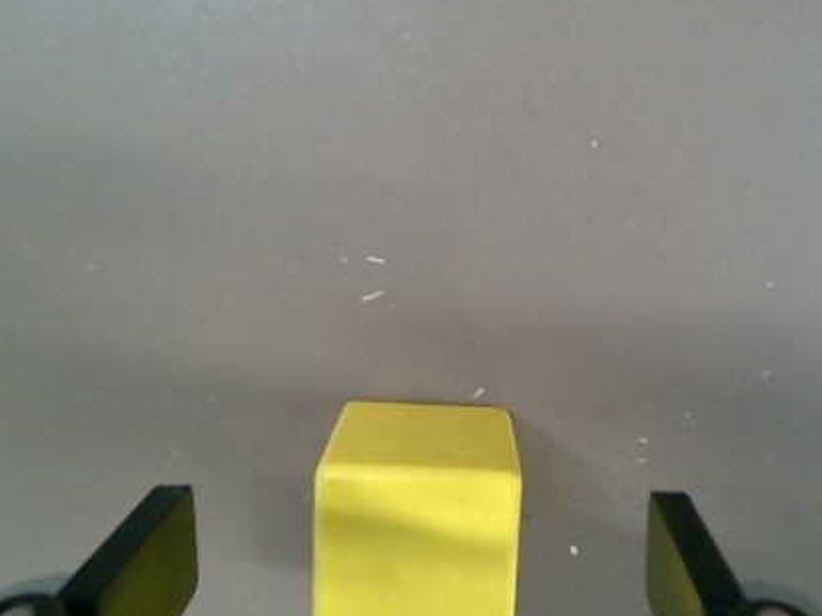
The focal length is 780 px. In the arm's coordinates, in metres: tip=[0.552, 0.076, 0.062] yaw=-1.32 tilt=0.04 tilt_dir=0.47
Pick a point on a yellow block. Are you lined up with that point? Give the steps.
Yellow block: pixel (419, 481)
Going straight down, the gripper lands at: (433, 477)
Offset right in the picture ≈ -0.003 m
Offset up in the picture ≈ -0.001 m
Picture right, in the arm's axes = (cos(yaw), sin(yaw)) = (cos(-1.32), sin(-1.32)) = (0.248, -0.969)
Picture up, in the arm's axes = (-sin(yaw), cos(yaw)) = (0.969, 0.248)
Move = offset right * picture right + offset up * picture up = -0.003 * (0.248, -0.969) + (-0.001) * (0.969, 0.248) = (-0.002, 0.003) m
Target = tip + move = (0.552, 0.076) + (-0.002, 0.003) = (0.550, 0.079) m
Length of the move = sqrt((-0.002)^2 + 0.003^2) = 0.004 m
Lined up (within 0.02 m)? 0.004 < 0.02, so yes
